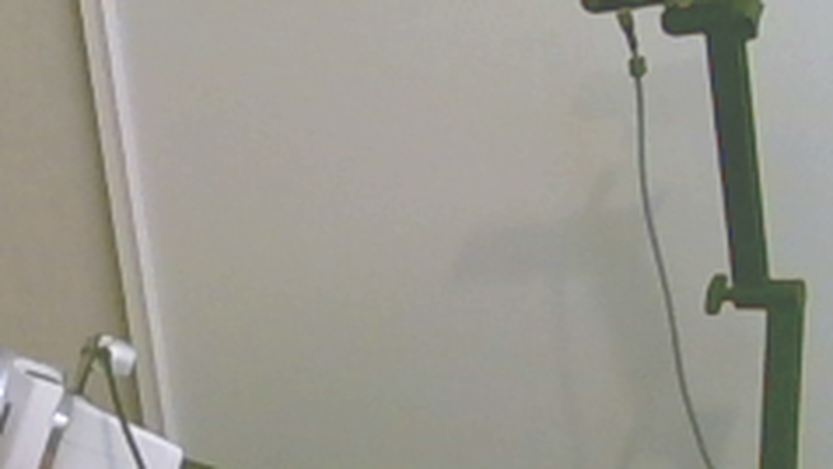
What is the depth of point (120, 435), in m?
0.832
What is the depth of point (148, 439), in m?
0.834
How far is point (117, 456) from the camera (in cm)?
83.2
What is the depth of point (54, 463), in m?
0.838
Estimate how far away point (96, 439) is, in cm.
83.2
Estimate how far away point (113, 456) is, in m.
0.832
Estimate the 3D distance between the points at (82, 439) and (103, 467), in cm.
2.1
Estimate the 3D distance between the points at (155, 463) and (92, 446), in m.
0.040
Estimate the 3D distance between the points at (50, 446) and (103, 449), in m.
0.034
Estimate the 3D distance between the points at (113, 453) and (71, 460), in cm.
2.6
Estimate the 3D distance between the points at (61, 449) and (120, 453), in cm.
3.7
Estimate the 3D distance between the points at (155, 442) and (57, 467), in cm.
6.2
